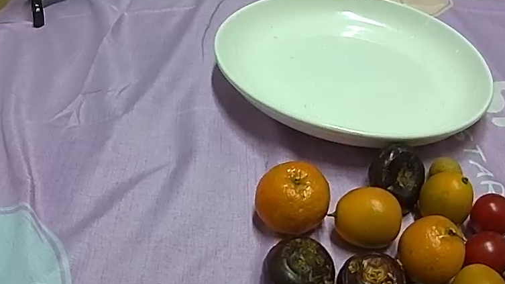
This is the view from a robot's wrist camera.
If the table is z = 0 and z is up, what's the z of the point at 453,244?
It's 0.025 meters up.
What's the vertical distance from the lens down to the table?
The camera is at 0.200 meters.
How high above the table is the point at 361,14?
It's 0.016 meters up.
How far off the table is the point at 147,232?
Its height is 0.000 meters.
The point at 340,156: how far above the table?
Its height is 0.000 meters.
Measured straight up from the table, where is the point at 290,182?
Its height is 0.029 meters.
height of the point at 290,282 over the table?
It's 0.017 meters up.
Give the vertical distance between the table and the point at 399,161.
It's 0.025 meters up.
